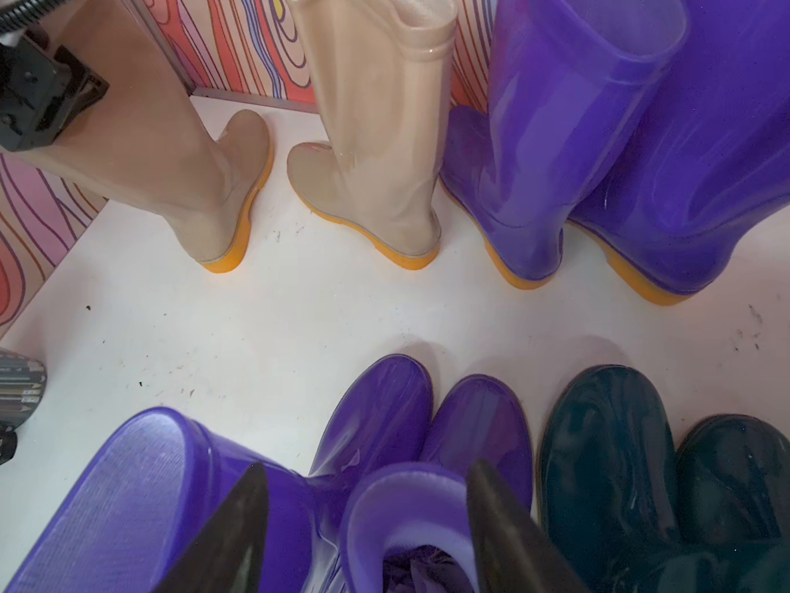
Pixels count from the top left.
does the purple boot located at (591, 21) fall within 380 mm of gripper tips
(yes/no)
Yes

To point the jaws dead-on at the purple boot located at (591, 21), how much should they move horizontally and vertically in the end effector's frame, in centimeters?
Right 11 cm; up 10 cm

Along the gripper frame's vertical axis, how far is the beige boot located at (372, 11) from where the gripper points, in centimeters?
Up 11 cm

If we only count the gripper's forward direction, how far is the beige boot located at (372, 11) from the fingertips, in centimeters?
About 23 cm

